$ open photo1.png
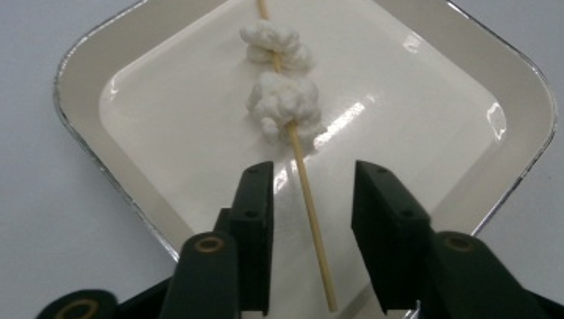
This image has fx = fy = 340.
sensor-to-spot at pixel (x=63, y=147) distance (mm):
131
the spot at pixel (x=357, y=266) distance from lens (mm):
120
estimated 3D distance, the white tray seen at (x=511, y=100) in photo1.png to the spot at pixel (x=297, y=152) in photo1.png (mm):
96
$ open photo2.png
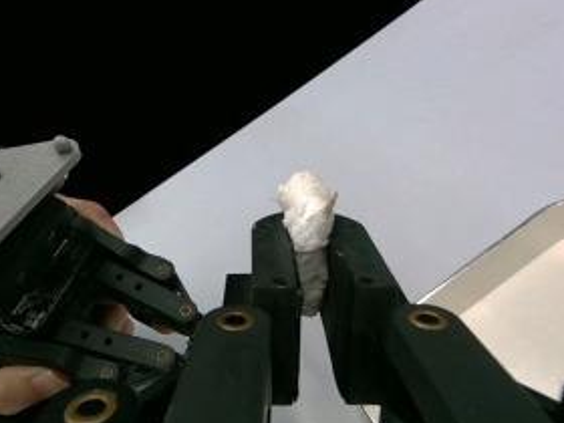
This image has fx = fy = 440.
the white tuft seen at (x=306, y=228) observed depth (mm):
102
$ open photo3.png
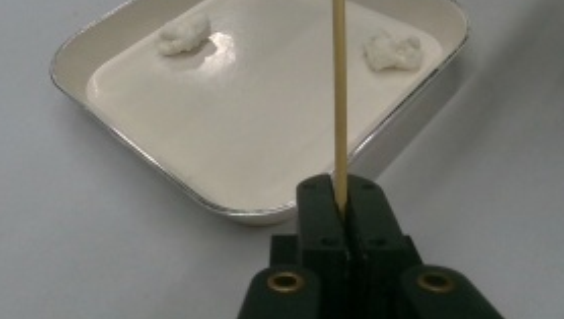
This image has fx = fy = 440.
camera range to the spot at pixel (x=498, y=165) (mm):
167
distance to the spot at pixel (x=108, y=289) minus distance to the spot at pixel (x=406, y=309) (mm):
85
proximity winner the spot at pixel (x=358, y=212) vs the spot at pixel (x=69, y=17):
spot at pixel (x=358, y=212)
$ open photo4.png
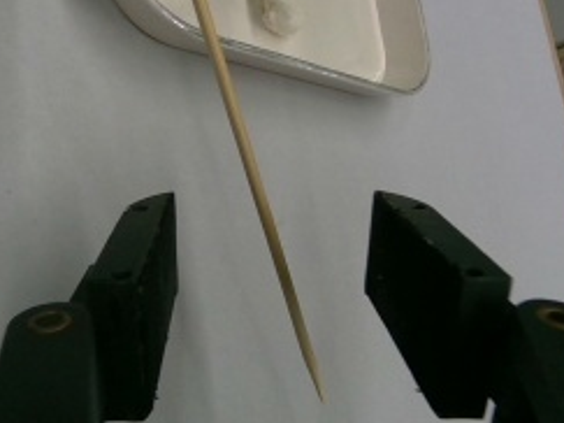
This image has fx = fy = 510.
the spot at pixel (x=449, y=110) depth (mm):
265
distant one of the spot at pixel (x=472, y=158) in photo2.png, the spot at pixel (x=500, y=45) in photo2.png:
spot at pixel (x=500, y=45) in photo2.png
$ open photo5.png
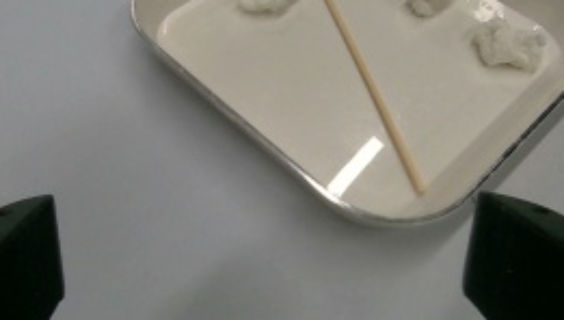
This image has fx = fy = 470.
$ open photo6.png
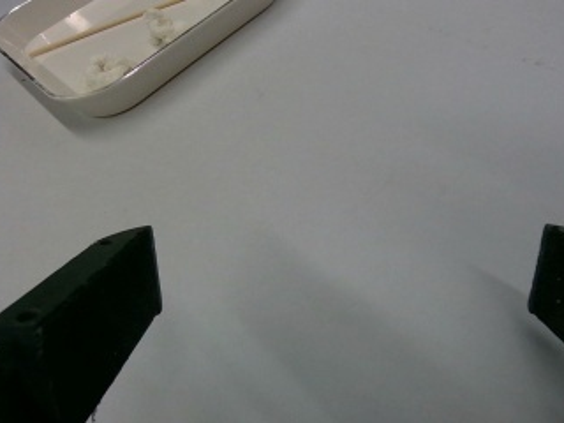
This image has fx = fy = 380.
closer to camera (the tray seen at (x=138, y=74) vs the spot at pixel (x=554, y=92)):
spot at pixel (x=554, y=92)
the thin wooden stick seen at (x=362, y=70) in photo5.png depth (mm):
200
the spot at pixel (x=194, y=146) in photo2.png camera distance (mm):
1067
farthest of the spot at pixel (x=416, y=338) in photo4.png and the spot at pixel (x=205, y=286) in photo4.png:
spot at pixel (x=205, y=286) in photo4.png
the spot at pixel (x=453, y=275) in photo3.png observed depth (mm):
70
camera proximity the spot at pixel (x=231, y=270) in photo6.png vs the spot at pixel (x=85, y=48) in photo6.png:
spot at pixel (x=231, y=270) in photo6.png
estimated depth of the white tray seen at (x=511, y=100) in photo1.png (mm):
145
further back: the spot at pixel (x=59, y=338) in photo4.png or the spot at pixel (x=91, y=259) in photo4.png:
spot at pixel (x=91, y=259) in photo4.png
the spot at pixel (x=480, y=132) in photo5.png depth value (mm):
190
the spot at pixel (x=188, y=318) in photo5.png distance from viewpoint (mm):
139
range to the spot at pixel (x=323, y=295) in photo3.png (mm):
76
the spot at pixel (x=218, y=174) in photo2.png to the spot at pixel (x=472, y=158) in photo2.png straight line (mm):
241
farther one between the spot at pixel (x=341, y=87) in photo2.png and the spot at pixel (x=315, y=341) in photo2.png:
spot at pixel (x=341, y=87) in photo2.png
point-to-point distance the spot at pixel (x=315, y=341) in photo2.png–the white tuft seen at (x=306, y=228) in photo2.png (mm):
154
